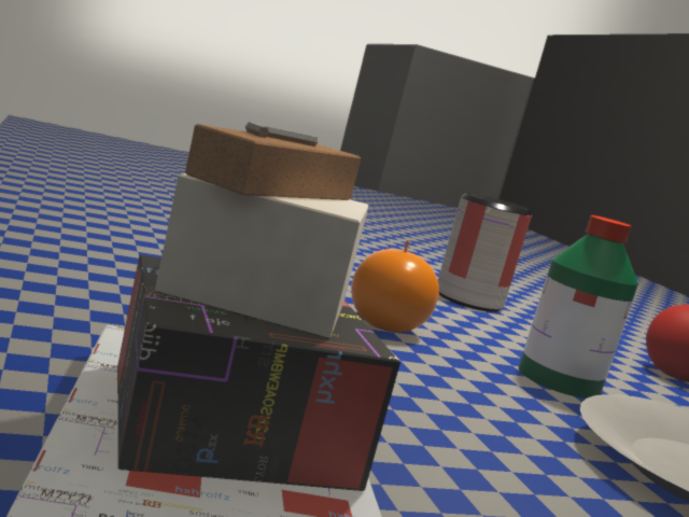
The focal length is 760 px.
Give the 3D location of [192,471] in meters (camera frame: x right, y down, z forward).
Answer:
(-0.058, 0.081, 0.288)

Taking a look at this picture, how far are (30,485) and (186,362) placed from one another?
2.63 inches

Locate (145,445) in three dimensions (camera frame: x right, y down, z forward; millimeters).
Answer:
(-74, 70, 280)

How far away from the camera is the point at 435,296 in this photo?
608 millimetres

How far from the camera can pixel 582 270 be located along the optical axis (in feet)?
1.86

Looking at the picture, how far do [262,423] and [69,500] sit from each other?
74 millimetres

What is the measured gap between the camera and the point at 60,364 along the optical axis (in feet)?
1.32

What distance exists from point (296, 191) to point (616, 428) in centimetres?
30.5

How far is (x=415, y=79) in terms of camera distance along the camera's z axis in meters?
1.74

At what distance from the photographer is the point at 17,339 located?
1.372ft

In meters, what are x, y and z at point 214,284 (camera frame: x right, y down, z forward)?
(-0.052, 0.011, 0.304)

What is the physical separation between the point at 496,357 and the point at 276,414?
1.220 feet

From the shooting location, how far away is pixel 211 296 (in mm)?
305

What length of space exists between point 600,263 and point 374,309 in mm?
171

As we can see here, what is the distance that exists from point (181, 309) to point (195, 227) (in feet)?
0.11

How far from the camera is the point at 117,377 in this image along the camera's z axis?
1.165 ft

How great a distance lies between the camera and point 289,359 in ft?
0.94

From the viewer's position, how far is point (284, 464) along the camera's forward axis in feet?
0.98
